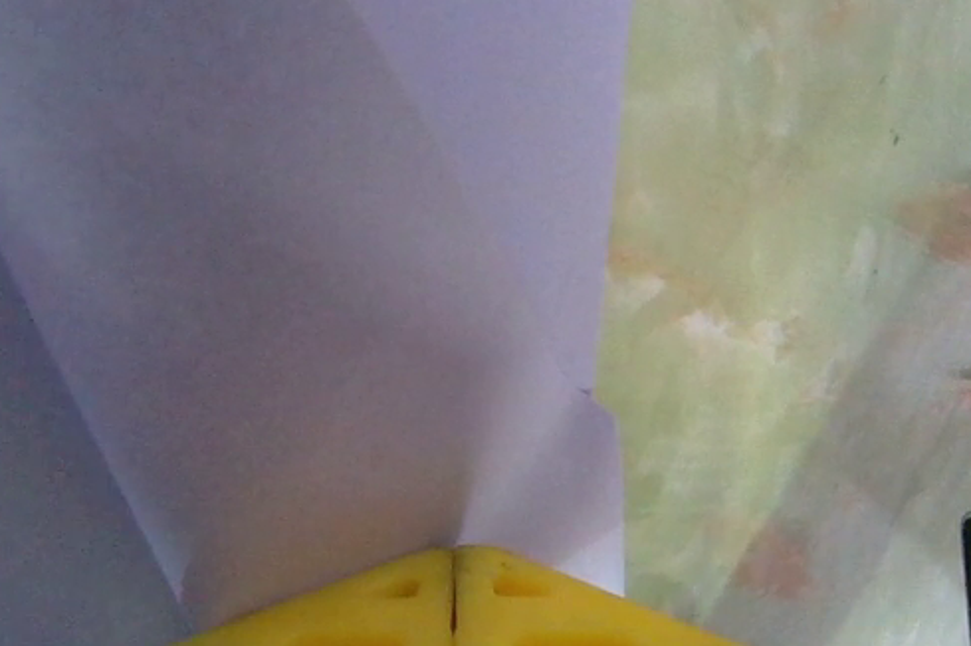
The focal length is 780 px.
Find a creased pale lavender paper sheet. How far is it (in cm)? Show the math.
Pixel: (298, 343)
Edge pixels: (17, 281), (398, 85)
Apparent size = √((398 - 17)² + (281 - 85)²) = 428 px
Real size ≈ 3.5 cm
Depth = focal length · real size / apparent size = 780 · 3.5 / 428 = 6.4 cm
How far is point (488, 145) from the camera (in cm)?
8.0
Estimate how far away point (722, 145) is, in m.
0.113
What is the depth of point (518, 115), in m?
0.083
